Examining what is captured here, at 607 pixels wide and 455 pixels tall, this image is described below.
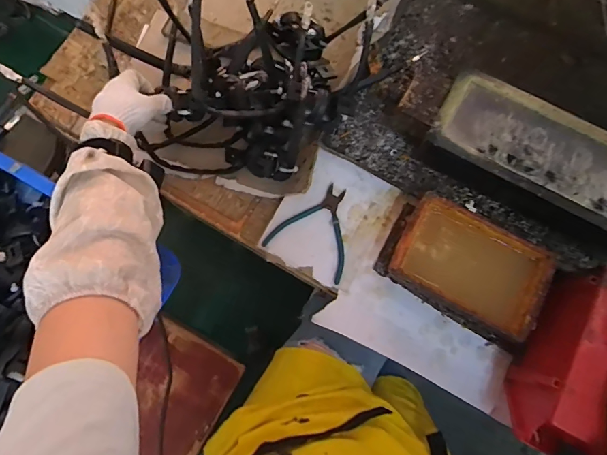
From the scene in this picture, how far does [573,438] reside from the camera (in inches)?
16.04

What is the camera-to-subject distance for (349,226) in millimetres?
611

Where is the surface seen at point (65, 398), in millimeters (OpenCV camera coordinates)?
(-141, 102, 241)

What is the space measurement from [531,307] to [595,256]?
176mm

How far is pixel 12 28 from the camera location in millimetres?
1685

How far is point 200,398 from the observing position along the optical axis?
0.672 metres

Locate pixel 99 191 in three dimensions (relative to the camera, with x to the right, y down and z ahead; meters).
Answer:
(-0.192, -0.034, 0.380)

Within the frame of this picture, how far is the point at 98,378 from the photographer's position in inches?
10.06

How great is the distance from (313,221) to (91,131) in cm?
31.6

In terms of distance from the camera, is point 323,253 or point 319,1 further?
point 319,1

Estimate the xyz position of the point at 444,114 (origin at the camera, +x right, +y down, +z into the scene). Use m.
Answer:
(0.205, -0.164, 0.562)

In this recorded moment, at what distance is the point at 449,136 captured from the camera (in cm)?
56.4

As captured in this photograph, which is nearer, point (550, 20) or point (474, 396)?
point (474, 396)

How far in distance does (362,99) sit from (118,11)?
1.546 ft

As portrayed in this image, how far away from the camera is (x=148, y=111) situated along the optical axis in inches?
20.66

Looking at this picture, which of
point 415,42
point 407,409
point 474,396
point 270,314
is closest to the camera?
point 474,396

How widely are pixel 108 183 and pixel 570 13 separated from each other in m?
0.827

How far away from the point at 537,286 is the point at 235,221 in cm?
45.5

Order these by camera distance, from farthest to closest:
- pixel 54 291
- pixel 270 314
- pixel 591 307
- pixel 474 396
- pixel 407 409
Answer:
pixel 270 314 > pixel 407 409 > pixel 474 396 > pixel 591 307 > pixel 54 291

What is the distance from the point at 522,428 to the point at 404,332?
181 millimetres

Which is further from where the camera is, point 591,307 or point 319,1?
point 319,1

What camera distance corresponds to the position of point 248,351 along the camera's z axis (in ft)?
4.232

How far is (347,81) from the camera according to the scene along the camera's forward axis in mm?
627
